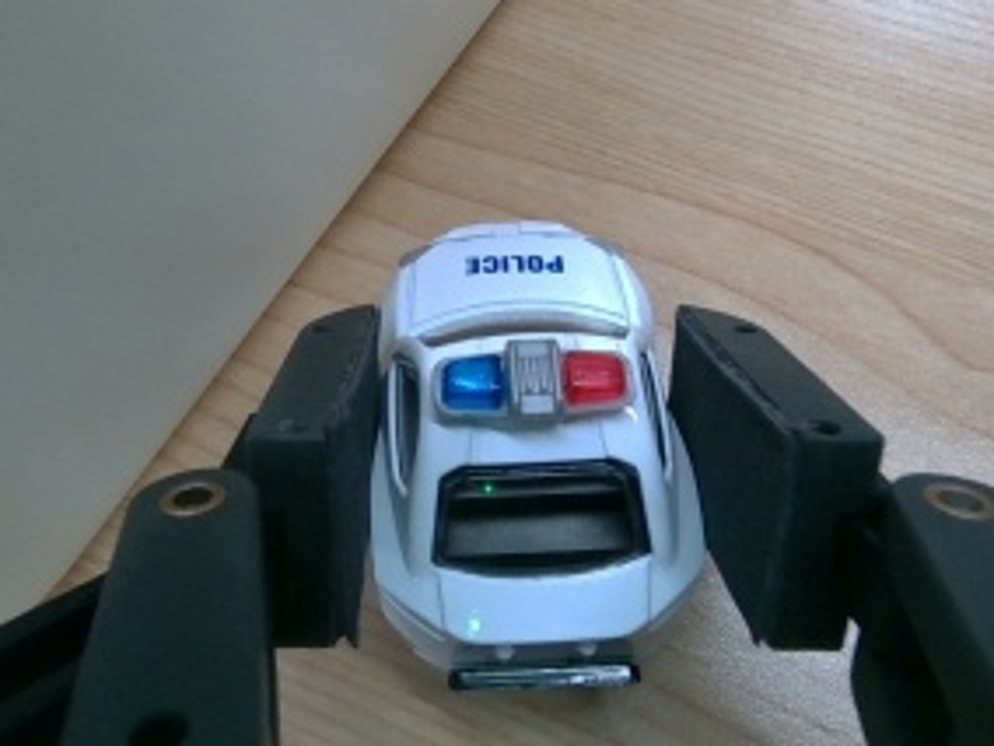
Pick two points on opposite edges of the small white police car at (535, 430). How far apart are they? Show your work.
Physical size ≈ 5.5 cm
Opposite edges: (530, 222), (542, 684)
Size in pixels = √((542 − 530)² + (684 − 222)²) = 462 px
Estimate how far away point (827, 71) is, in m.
0.147
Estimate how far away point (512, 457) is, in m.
0.077
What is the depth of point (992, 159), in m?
0.135
